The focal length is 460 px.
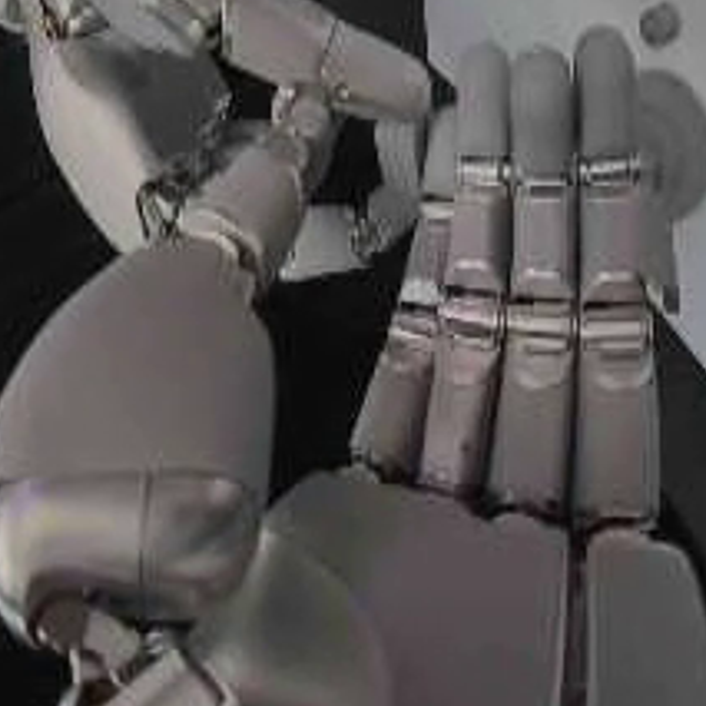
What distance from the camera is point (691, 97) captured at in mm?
155

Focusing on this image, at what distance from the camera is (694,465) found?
0.254 m

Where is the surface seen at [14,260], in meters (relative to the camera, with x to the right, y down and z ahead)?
(-1.047, -0.177, 1.154)

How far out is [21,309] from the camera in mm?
1041

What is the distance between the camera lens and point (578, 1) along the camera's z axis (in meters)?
0.189

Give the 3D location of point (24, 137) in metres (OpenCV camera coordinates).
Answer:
(-1.108, -0.522, 1.190)

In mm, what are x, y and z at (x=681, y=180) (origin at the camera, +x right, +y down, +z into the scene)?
(154, -55, 172)

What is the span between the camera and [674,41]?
15.0cm

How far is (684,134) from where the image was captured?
0.162m

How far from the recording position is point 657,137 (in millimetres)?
174

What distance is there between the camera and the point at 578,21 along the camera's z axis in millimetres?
196

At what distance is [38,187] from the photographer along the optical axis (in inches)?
52.62
